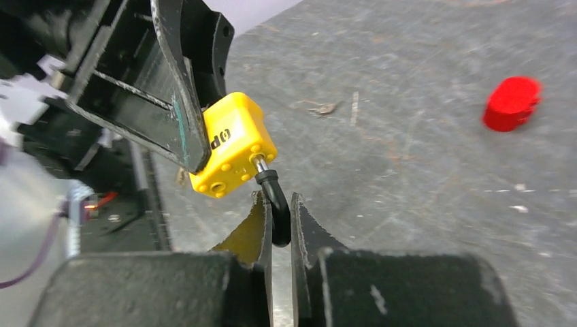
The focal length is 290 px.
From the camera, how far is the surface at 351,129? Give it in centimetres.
roughly 40.7 centimetres
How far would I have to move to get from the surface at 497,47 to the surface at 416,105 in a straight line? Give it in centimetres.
roughly 15.5 centimetres
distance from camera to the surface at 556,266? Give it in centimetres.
roughly 25.3 centimetres
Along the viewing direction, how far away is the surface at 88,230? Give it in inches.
roughly 16.9 inches
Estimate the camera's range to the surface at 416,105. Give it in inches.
roughly 15.7 inches
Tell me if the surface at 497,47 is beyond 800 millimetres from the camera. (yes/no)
no
